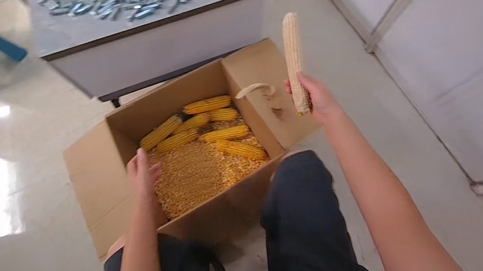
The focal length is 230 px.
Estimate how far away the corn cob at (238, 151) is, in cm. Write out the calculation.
Opposite edges: (215, 144), (267, 155)
Actual size ~ 22.3 cm
Size in the image = sqrt((267 - 215)**2 + (155 - 144)**2) = 53 px
Depth = focal length * actual size / size in the image = 230 * 22.3 / 53 = 96.8 cm
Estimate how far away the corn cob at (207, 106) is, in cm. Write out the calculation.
Opposite edges: (182, 111), (231, 98)
Actual size ~ 21.1 cm
Size in the image = sqrt((231 - 182)**2 + (111 - 98)**2) = 51 px
Depth = focal length * actual size / size in the image = 230 * 21.1 / 51 = 95.2 cm
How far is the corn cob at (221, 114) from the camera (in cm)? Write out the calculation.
Opposite edges: (209, 116), (238, 113)
Actual size ~ 12.5 cm
Size in the image = sqrt((238 - 209)**2 + (116 - 113)**2) = 29 px
Depth = focal length * actual size / size in the image = 230 * 12.5 / 29 = 99.1 cm
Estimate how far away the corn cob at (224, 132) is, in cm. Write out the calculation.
Opposite edges: (200, 140), (249, 129)
Actual size ~ 21.2 cm
Size in the image = sqrt((249 - 200)**2 + (140 - 129)**2) = 50 px
Depth = focal length * actual size / size in the image = 230 * 21.2 / 50 = 97.5 cm
